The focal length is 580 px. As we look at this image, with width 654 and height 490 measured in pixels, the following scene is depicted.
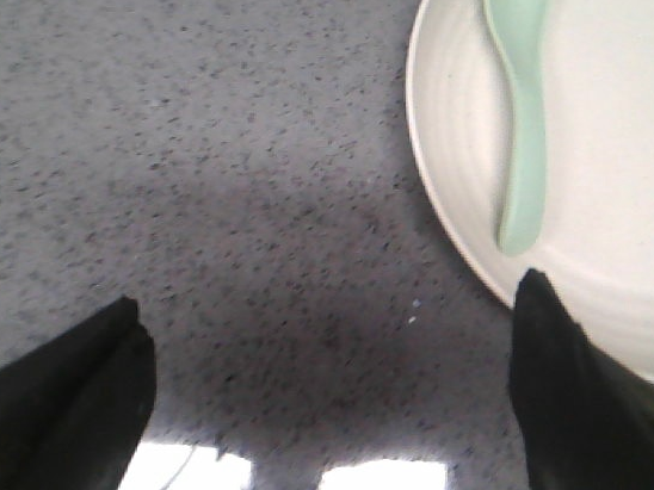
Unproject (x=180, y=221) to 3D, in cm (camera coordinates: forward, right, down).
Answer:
(24.6, -6.1, -1.0)

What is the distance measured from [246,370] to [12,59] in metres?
0.17

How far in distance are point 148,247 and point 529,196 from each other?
16.1 cm

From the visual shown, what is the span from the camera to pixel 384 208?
252mm

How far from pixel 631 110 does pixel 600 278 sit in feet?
0.27

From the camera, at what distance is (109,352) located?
9.0cm

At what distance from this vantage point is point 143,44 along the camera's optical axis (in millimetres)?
262

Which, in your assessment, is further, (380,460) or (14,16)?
(14,16)

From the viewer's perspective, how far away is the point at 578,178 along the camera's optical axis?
258 millimetres

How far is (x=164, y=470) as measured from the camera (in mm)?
227

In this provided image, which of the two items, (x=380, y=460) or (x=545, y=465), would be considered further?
(x=380, y=460)

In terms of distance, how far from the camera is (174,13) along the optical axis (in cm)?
26.6

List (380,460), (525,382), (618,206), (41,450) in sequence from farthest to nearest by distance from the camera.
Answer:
1. (618,206)
2. (380,460)
3. (525,382)
4. (41,450)

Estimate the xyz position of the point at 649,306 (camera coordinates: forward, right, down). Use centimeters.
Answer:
(24.8, 13.7, 2.6)

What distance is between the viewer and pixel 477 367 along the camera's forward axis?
0.786ft

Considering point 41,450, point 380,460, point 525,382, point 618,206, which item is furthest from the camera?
point 618,206

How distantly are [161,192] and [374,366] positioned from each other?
0.11m

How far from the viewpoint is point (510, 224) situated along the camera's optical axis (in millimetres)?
246

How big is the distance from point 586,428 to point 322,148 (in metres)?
0.19

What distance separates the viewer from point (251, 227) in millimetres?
247

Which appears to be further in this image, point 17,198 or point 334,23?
point 334,23

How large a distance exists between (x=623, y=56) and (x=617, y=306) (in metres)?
0.12

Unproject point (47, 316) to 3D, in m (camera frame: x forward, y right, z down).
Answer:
(0.236, -0.109, 0.028)
